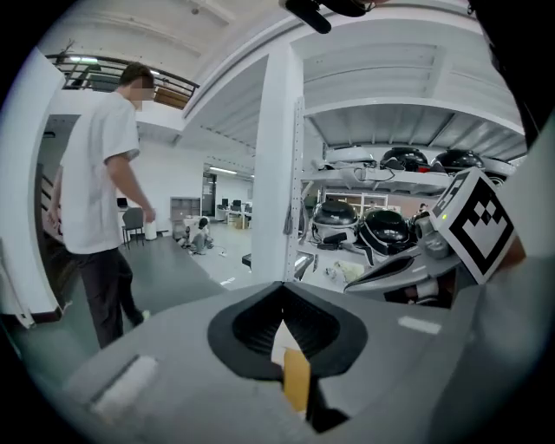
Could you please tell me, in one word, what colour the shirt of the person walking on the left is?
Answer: White.
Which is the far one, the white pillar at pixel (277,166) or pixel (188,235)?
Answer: Pixel (188,235).
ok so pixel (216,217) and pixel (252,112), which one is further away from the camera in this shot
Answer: Pixel (216,217).
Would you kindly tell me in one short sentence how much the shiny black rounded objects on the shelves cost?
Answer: I'm sorry, but I can't tell their price from the photo.
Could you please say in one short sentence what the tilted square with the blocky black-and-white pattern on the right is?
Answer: It is a visual marker, similar to an ArUco or AprilTag marker.
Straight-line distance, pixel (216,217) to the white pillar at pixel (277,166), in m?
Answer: 4.83 meters.
